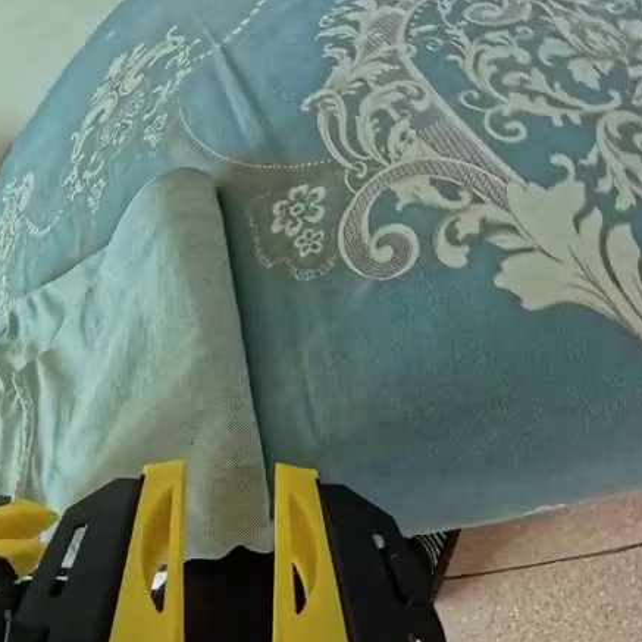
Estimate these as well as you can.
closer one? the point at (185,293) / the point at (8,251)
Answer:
point at (185,293)
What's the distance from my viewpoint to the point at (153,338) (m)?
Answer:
0.212
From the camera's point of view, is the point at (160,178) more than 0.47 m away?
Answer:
No
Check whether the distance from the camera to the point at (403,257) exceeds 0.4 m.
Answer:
No
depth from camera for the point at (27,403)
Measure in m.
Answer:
0.351
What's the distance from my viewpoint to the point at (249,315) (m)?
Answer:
0.217
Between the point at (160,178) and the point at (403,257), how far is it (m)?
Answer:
0.163
